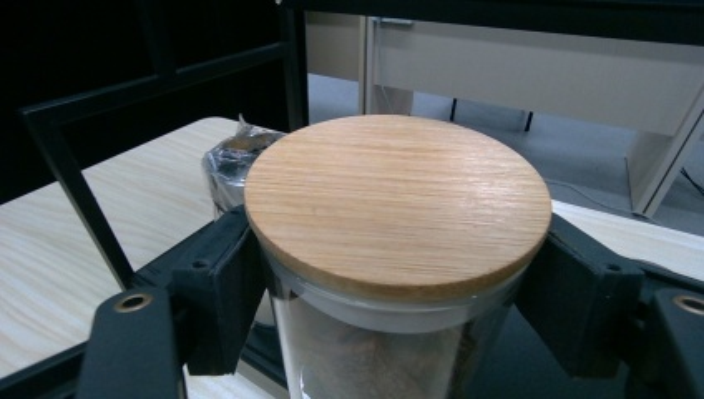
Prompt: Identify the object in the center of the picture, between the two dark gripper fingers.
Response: It is a clear jar with a round wooden lid.

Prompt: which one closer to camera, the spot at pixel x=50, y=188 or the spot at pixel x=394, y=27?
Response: The spot at pixel x=50, y=188

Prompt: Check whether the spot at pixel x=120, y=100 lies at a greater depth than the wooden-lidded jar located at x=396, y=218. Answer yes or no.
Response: Yes

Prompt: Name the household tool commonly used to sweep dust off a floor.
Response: A broom

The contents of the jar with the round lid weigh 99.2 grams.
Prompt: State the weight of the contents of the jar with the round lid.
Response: The contents of the jar weigh 99.2 grams.

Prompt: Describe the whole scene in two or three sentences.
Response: A dark two-fingered gripper is positioned around a clear jar with a round wooden lid. Behind it is a light wood-grain table with a clear-wrapped item and a black metal frame. Farther back there is pale office-style furniture on a grey floor.

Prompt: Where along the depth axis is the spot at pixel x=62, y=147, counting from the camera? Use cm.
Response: Approx. 19.2 centimeters

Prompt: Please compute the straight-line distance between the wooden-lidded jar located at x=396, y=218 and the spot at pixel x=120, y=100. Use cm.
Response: Approx. 21.7 centimeters

